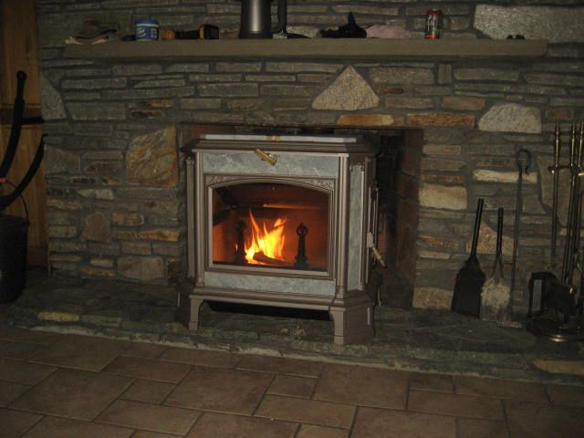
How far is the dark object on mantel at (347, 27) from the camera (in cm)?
272.1
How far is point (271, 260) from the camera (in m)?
2.854
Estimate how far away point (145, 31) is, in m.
2.900
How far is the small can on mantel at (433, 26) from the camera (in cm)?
269.5
